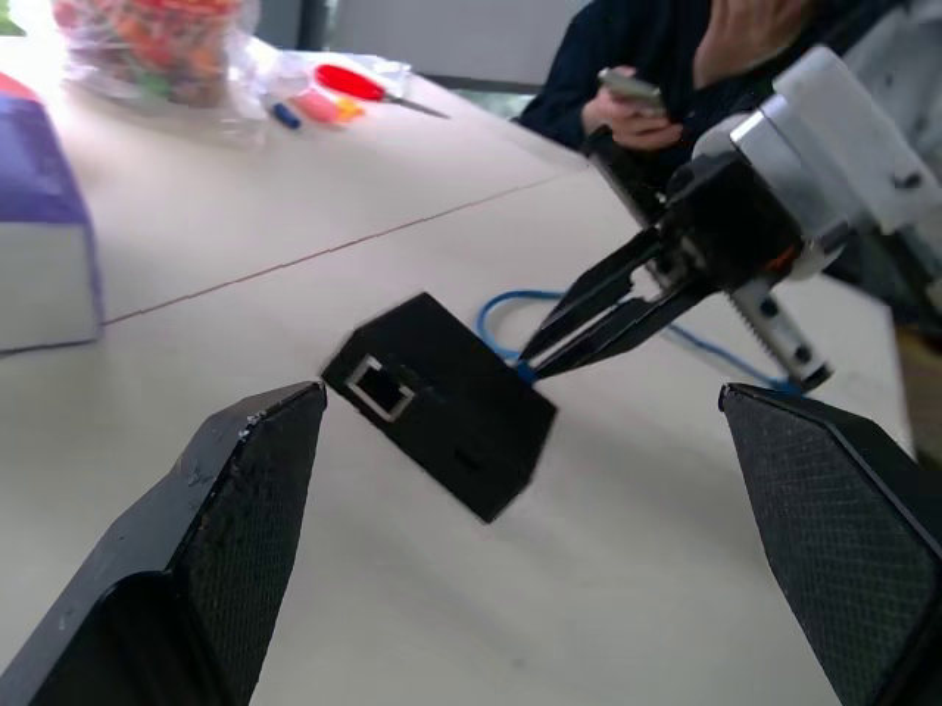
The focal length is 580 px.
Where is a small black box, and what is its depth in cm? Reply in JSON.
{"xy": [417, 374], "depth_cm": 16.1}
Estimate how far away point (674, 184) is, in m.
0.207
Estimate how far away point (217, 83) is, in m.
0.461
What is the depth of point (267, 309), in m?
0.305
